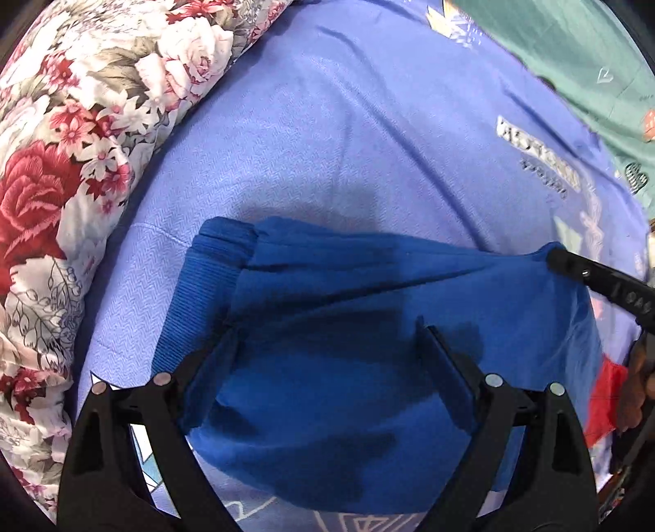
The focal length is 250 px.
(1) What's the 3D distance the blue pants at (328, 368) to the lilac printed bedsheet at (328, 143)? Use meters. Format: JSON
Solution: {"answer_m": 0.158}
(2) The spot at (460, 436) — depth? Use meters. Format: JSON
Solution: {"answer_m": 0.104}
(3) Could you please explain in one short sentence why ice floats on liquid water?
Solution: Ice floats because it is less dense than liquid water.
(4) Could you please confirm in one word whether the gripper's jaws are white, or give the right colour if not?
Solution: Black
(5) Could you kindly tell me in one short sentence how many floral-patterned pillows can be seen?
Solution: There is one floral-patterned pillow.
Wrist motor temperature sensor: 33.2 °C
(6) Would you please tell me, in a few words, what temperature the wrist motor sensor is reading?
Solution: 33.2 °C
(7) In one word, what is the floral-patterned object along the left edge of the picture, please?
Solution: Pillow
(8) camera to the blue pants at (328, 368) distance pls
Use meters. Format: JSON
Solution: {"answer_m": 0.113}
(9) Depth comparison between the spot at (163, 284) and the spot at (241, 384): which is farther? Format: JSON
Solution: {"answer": "spot at (163, 284)"}
